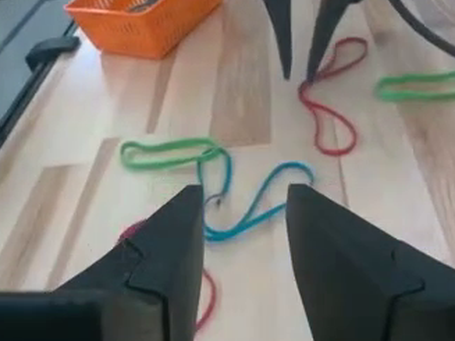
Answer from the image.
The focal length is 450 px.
**Question:** So how far away from us is the orange bin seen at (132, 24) in this picture? (Unit: millimetres) A rough figure will do.
**Answer:** Its depth is about 409 mm.

**Question:** How much do the fingers need to go left or right to get in line with the orange bin? (Unit: millimetres) A rough figure will do.
**Answer:** Approximately 75 mm left.

